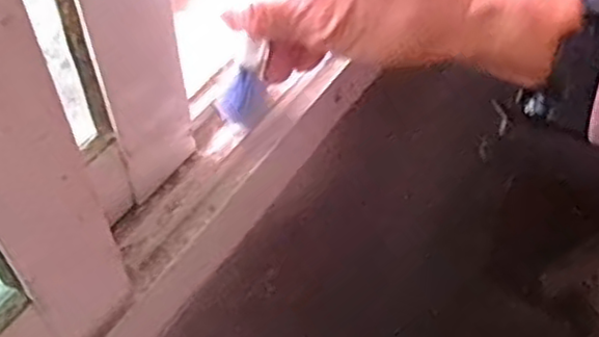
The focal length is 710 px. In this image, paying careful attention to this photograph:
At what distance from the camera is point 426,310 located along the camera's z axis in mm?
1371

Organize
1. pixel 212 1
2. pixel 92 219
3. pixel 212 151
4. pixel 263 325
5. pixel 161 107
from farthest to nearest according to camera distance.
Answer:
1. pixel 263 325
2. pixel 212 1
3. pixel 212 151
4. pixel 161 107
5. pixel 92 219

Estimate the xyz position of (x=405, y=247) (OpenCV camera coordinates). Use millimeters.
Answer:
(206, 150, 1376)

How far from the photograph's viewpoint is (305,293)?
1.372 meters

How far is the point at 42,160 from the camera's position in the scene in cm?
21.5

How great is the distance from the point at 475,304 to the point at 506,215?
17.9 cm

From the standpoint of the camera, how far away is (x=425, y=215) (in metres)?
1.358

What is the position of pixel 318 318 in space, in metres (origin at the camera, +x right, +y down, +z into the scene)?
(0.038, 0.282, 1.369)

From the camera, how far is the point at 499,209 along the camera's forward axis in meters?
1.317

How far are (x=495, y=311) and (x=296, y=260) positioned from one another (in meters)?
0.387

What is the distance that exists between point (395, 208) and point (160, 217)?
1.066m

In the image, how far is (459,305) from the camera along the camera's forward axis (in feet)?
4.466

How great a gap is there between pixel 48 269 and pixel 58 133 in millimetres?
55

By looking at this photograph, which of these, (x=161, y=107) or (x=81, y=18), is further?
(x=161, y=107)

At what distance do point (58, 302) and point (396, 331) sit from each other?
45.96 inches

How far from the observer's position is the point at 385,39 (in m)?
0.285

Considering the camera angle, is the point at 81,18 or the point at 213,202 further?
the point at 213,202

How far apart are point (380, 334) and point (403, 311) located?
0.061 m

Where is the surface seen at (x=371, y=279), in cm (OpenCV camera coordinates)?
(14.0, 21.1, 137.8)

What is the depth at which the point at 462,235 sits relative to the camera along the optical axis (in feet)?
4.395

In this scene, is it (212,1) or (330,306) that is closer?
(212,1)

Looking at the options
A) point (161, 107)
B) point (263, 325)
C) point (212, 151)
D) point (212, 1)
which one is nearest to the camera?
point (161, 107)

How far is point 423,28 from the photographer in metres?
0.281
